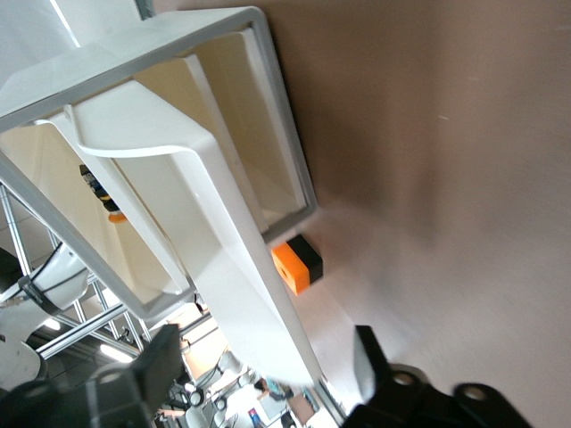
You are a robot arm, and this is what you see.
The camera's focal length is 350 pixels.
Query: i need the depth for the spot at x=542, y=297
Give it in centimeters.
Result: 24 cm from the camera.
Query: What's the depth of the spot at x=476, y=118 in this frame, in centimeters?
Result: 21 cm, roughly.
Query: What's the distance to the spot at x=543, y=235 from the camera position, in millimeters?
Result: About 213 mm from the camera.
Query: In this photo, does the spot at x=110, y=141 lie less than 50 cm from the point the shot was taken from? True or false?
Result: True
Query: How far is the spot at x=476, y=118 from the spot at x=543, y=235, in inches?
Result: Approximately 3 in.
